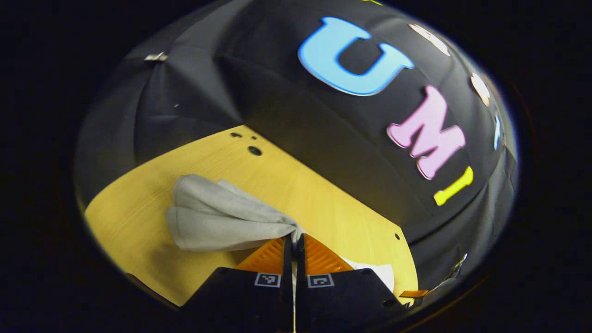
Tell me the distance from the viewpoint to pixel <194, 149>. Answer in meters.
0.331 m
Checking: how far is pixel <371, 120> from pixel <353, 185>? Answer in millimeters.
318 mm
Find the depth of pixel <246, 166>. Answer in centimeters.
41.4 cm
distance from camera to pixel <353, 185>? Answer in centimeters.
59.3 cm
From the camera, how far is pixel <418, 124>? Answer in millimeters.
328 mm
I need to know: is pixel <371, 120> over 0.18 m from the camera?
yes
